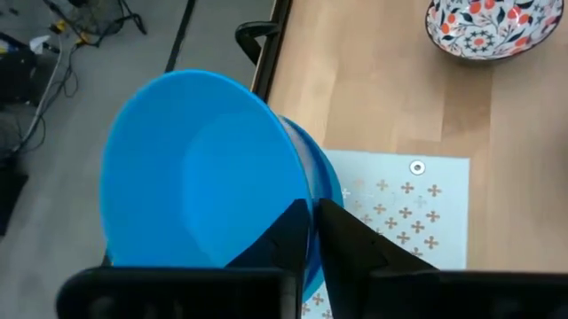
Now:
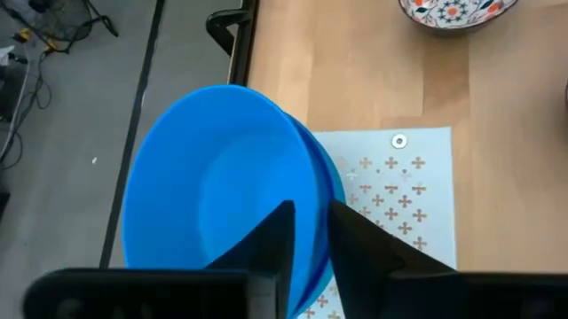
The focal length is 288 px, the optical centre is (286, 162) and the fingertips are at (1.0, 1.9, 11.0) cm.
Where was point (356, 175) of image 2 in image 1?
[371, 196]
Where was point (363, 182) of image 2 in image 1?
[378, 204]
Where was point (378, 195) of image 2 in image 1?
[392, 218]
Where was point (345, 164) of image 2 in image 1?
[362, 184]
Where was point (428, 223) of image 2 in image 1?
[439, 251]
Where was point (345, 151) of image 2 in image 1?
[363, 171]
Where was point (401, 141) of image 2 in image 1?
[419, 168]
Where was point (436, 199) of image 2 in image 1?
[449, 229]
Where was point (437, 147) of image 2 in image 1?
[455, 177]
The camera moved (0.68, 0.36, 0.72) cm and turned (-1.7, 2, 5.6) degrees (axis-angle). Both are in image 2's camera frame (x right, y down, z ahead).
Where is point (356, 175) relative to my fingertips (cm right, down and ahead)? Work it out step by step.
Match in image 1: (371, 196)
Lens distortion: small
Corrected for the turn = (371, 196) rotated by (1.7, -2, -5.6) degrees = (362, 179)
Parallax in x = 362 − 356 = 6 px, too small to triangulate
Depth by eye ≈ 19.0 cm
Right of the camera = (x − centre x) × depth / focal length = (356 − 286) × 19.0 / 288 = 4.6 cm
Down from the camera = (y − centre y) × depth / focal length = (175 − 162) × 19.0 / 288 = 0.9 cm
From the fingertips = (right, down, depth) − fingertips = (4.6, 0.9, 19.0) − (1.0, 1.9, 11.0) = (3.6, -1.0, 8.0) cm
Between the fingers? no
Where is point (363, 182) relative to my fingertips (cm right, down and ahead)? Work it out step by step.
Match in image 1: (378, 204)
Lens distortion: small
Corrected for the turn = (378, 204) rotated by (1.7, -2, -5.6) degrees = (370, 186)
Parallax in x = 370 − 363 = 7 px, too small to triangulate
Depth by eye ≈ 18.8 cm
Right of the camera = (x − centre x) × depth / focal length = (363 − 286) × 18.8 / 288 = 5.0 cm
Down from the camera = (y − centre y) × depth / focal length = (182 − 162) × 18.8 / 288 = 1.3 cm
From the fingertips = (right, down, depth) − fingertips = (5.0, 1.3, 18.8) − (1.0, 1.9, 11.0) = (4.0, -0.6, 7.8) cm
Between the fingers? no
